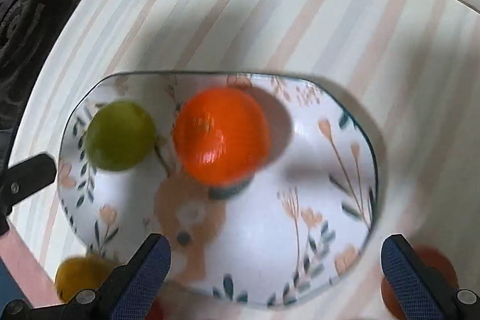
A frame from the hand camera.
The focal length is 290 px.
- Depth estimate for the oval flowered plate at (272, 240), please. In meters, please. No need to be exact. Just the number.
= 0.20
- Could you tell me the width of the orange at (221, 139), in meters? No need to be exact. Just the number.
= 0.06
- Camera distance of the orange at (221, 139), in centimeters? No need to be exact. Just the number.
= 16
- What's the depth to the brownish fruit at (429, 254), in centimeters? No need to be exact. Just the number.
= 16
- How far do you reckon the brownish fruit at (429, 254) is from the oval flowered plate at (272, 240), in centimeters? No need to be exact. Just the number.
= 11
